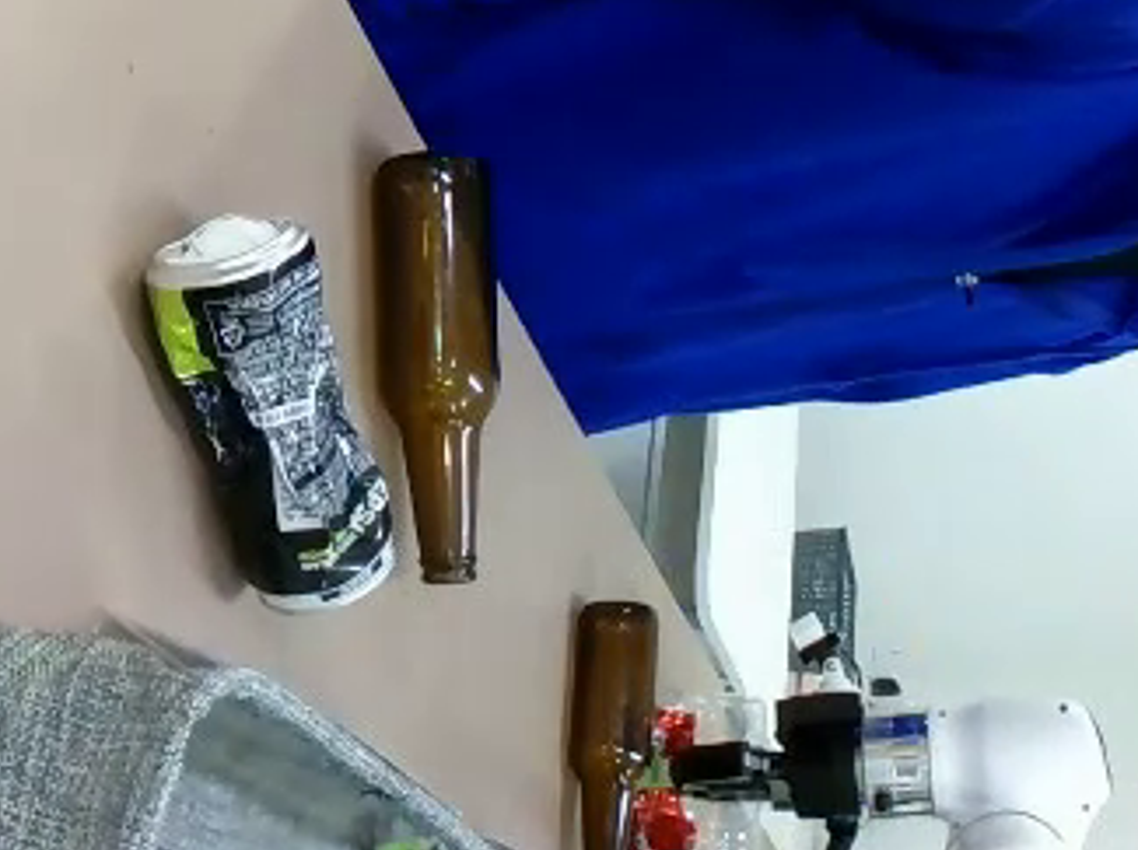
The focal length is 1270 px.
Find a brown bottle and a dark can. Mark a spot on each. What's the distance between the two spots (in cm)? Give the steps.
Brown bottle: pixel (428, 197), depth ~ 53.8 cm
Dark can: pixel (236, 292), depth ~ 38.2 cm
Difference across the image ~ 8.0 cm
Depth difference = 53.8 - 38.2 = 15.6 cm
Straight-line distance = sqrt(difference across the image**2 + depth difference**2) = sqrt(8.0**2 + 15.6**2) = 17.5 cm
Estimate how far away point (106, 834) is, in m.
0.271
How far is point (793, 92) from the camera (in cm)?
65.1
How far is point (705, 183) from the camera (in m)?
0.684
